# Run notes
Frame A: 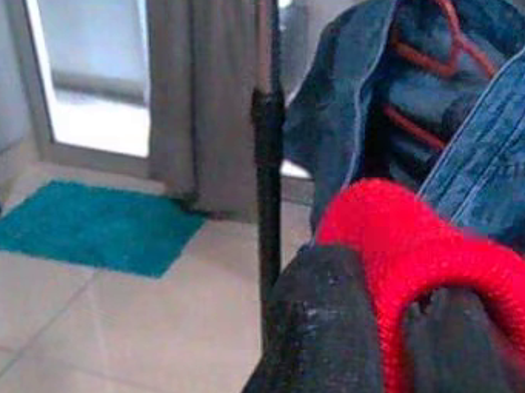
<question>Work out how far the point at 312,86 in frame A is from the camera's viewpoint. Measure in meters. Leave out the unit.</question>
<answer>0.653</answer>
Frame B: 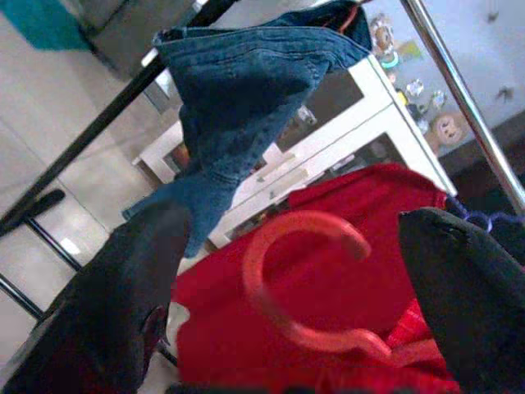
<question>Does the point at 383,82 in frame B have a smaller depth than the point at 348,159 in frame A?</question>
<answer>no</answer>
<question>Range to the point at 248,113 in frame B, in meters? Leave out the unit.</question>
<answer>0.438</answer>
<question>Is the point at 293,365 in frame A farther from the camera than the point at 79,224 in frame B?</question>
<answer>no</answer>
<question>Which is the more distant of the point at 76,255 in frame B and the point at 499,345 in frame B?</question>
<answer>point at 76,255 in frame B</answer>
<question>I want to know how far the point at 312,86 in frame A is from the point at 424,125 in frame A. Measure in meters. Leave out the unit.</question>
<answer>0.177</answer>
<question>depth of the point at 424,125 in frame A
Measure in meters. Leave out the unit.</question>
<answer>0.505</answer>
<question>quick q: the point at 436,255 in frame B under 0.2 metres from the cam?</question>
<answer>yes</answer>
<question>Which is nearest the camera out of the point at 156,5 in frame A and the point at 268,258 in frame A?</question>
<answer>point at 268,258 in frame A</answer>
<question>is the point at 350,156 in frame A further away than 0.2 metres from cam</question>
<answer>yes</answer>
